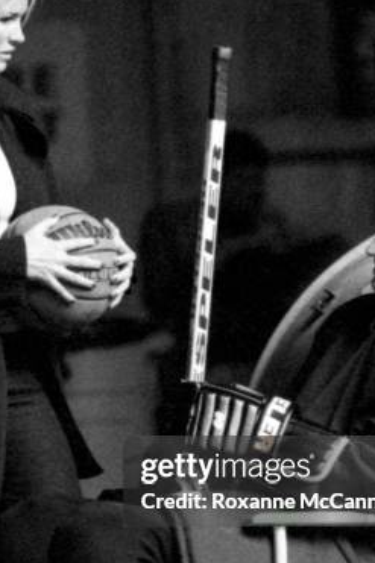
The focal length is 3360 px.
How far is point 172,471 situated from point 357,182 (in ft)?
8.60

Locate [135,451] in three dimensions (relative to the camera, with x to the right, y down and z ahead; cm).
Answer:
(-12, 40, 798)

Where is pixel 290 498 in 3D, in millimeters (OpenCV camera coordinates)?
(201, 423, 6530)

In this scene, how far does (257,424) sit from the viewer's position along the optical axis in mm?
6629

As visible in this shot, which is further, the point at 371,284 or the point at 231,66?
the point at 231,66

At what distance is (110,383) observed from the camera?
922cm

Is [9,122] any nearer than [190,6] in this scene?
Yes

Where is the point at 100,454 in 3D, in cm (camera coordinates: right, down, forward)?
(-24, 48, 923)

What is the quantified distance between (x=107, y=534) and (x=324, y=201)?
3245mm

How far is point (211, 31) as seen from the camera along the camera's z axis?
29.6 ft

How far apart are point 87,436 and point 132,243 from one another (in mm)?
559

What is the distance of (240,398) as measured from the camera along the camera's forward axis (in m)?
6.75

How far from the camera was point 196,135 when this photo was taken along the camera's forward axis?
911 centimetres

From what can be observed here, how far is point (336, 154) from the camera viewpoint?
9192mm

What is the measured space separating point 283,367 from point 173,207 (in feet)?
4.34

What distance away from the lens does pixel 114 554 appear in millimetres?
6029

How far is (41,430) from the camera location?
22.9ft

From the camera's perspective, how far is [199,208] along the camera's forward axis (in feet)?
28.3

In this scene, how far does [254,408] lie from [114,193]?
2459 mm

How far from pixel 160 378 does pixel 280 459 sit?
2617 millimetres
